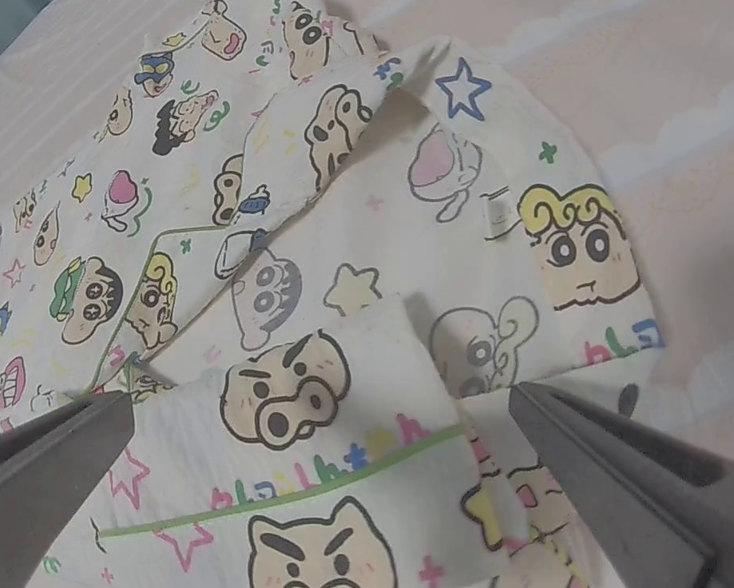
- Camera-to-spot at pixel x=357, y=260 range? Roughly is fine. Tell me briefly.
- The spot at pixel x=357, y=260 sits about 17 cm away.
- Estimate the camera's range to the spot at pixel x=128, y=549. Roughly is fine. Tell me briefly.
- Depth: 16 cm.
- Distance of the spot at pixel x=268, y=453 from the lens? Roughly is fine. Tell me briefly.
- That's 14 cm.
